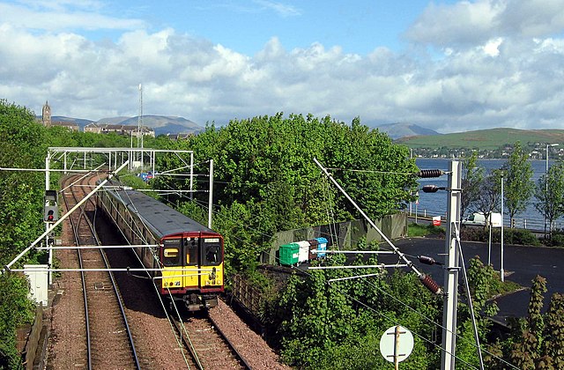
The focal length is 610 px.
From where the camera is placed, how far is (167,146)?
66.2 m

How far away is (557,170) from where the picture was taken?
41.9m

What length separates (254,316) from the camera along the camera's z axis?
74.1 ft

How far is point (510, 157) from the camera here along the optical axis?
43312 millimetres

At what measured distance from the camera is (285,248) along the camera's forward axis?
3066 cm

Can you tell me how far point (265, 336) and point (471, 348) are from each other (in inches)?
306

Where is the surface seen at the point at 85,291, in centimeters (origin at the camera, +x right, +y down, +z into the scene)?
(-830, 447, 2575)

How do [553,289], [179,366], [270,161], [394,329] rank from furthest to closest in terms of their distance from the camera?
[270,161]
[553,289]
[179,366]
[394,329]

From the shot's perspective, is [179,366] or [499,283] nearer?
[179,366]

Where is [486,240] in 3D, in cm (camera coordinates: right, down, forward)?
(1397, 376, 4169)

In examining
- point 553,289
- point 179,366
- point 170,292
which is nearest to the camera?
point 179,366

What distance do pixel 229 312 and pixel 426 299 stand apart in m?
7.72

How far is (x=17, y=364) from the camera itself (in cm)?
1546

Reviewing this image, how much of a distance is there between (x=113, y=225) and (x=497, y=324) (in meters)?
28.8

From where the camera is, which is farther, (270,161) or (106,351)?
(270,161)

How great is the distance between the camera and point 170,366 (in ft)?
58.0

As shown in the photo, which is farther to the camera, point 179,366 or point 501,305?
point 501,305

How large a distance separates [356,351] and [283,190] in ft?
59.6

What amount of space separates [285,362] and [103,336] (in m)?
6.23

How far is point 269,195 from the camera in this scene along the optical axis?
34875mm

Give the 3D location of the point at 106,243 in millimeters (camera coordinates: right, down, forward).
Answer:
(-10810, 3603, 37594)

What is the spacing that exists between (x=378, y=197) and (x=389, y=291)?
1928cm

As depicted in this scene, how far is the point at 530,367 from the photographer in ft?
43.8
